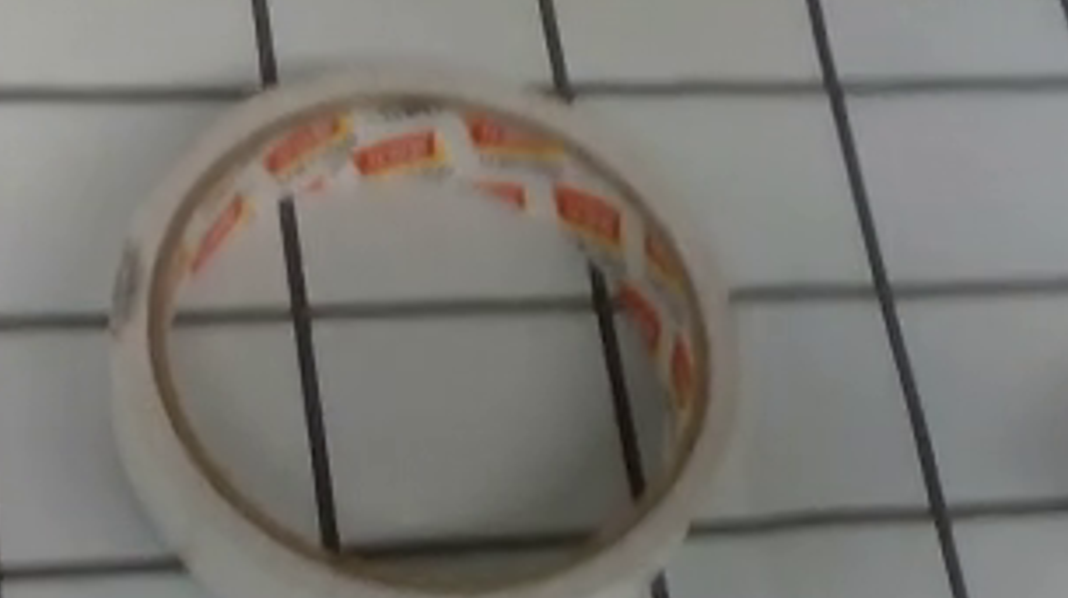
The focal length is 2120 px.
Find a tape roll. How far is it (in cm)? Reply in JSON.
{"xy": [358, 134], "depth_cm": 35.1}
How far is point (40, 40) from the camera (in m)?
0.36
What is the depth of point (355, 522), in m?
0.33
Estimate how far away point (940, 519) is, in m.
0.36
